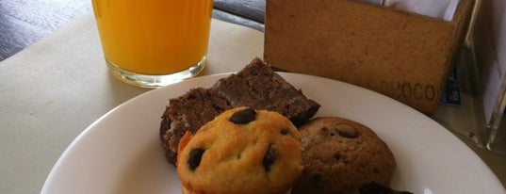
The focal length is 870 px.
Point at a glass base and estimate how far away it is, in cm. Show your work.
Location: (155, 78)
Endpoints: (112, 74), (203, 69)
Size in pixels = √((203 − 112)² + (74 − 69)²) = 91 px
Actual size ≈ 5.5 cm
Distance from the camera = focal length × actual size / size in pixels = 870 × 5.5 / 91 = 52.6 cm
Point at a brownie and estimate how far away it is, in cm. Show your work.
Location: (234, 96)
Endpoints: (162, 121), (300, 90)
Size in pixels = √((300 − 162)² + (121 − 90)²) = 141 px
Actual size ≈ 7.5 cm
Distance from the camera = focal length × actual size / size in pixels = 870 × 7.5 / 141 = 46.3 cm
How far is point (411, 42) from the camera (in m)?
0.469
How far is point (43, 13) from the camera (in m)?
0.606
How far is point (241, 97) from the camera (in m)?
0.466
